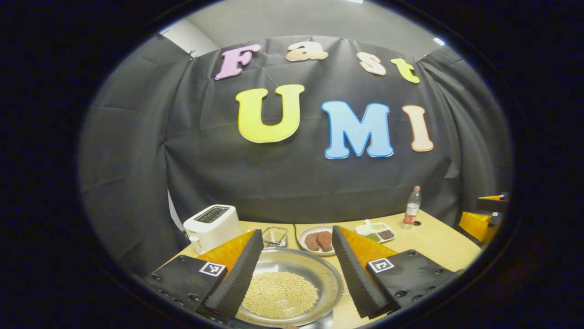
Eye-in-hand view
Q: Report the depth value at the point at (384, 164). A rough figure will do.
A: 0.64 metres.
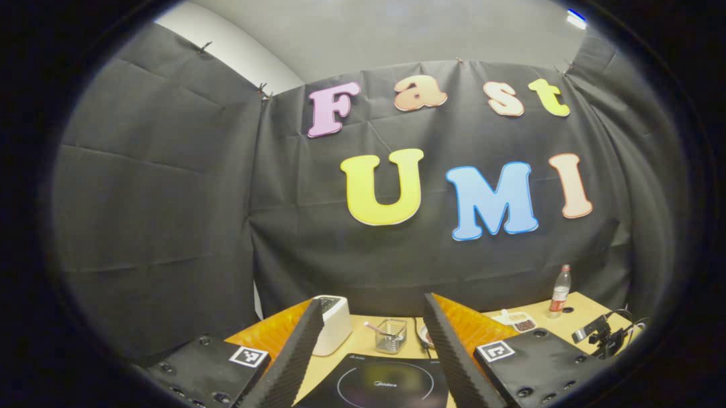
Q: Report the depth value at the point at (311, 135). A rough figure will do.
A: 1.02 metres.
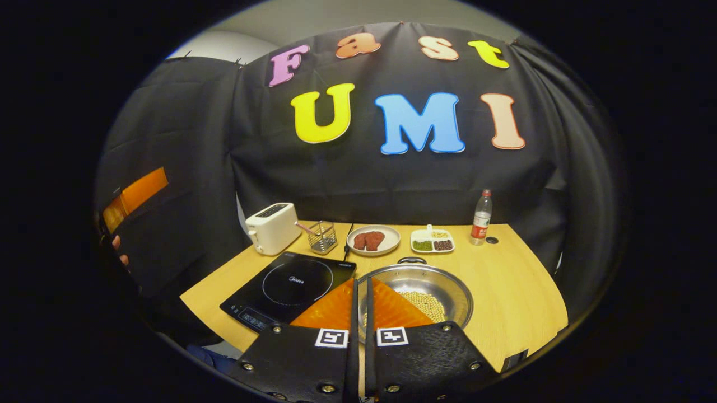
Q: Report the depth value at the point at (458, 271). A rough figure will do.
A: 0.45 metres.
